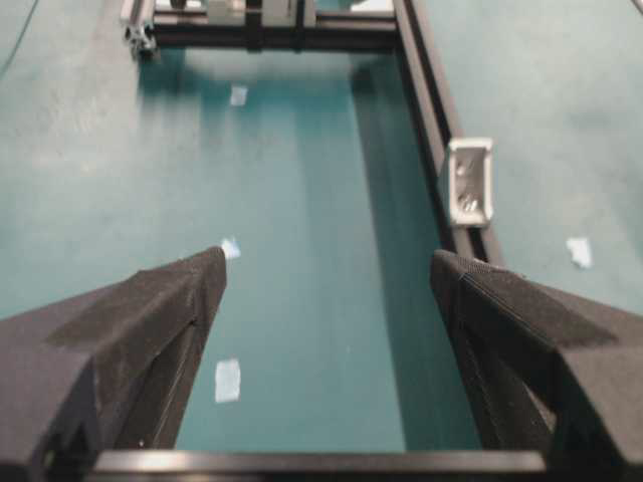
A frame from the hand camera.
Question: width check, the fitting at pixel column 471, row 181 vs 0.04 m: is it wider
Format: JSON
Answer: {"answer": false}

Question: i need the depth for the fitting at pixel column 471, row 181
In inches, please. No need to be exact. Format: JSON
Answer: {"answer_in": 12}

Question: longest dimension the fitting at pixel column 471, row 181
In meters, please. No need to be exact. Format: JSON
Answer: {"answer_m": 0.04}

